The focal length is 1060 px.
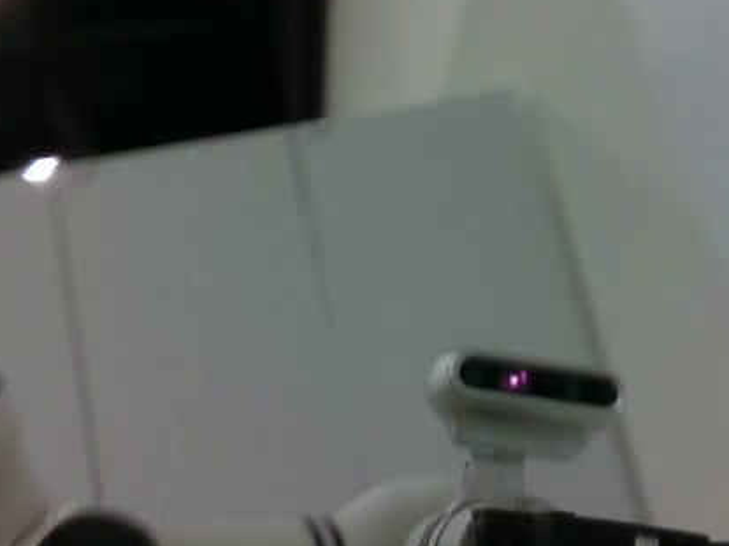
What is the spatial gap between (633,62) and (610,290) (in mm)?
351

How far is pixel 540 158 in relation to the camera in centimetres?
156.8

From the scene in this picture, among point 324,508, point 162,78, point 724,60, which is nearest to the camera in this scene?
point 724,60

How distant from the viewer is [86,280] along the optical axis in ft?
5.219

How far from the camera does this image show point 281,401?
5.003ft

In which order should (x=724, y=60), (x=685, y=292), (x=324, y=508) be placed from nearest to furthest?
(x=724, y=60), (x=685, y=292), (x=324, y=508)

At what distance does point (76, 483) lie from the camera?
152.2cm

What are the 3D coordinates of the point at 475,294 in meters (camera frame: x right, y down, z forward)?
(0.160, 0.031, 1.531)

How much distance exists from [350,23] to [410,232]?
168.4cm

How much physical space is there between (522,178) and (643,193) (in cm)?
32.7

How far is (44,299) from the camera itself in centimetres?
158.8

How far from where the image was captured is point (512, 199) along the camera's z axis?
1558mm

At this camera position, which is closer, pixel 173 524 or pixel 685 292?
pixel 685 292

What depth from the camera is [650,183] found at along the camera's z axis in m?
1.231

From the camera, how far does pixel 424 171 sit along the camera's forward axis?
1.585 metres

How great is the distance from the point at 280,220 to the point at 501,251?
0.331 metres

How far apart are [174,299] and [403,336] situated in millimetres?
336

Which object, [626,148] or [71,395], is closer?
[626,148]

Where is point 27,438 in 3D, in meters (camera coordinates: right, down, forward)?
(-0.466, 0.229, 1.538)

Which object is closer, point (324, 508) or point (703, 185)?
point (703, 185)

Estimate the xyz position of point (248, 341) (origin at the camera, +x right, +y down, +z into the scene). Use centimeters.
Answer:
(-16.6, 9.8, 154.9)

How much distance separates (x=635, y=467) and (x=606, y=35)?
58.4cm

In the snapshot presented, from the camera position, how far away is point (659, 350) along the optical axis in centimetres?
130.0
